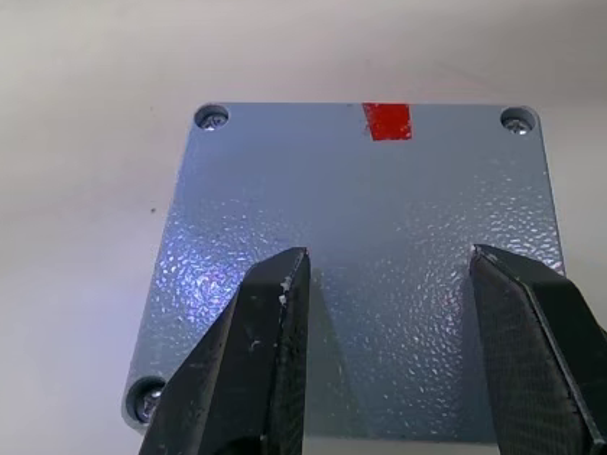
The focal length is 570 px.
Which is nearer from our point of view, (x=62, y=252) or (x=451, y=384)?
(x=451, y=384)

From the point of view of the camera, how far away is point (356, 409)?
9.5 cm

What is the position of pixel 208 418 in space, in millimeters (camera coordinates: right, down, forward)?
(-10, 20, 61)

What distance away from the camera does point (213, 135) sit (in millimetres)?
124

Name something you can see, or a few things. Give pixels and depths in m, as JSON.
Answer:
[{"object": "lid", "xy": [356, 250], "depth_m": 0.106}]

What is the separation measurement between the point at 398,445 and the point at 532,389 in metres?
0.033

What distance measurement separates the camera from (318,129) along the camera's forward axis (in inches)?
4.80

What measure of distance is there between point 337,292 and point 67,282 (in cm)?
10.6

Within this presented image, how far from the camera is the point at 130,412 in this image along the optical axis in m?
0.098

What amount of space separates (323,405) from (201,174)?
0.054 metres

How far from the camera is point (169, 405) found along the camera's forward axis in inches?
2.56

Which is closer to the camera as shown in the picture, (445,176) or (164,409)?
(164,409)

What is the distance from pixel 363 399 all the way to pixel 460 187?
45 millimetres

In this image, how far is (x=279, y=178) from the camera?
117 mm

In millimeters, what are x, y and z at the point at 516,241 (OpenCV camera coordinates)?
(39, 3, 103)

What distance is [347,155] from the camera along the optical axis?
118 millimetres

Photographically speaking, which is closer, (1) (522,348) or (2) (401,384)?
(1) (522,348)

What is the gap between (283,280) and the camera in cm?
7.9
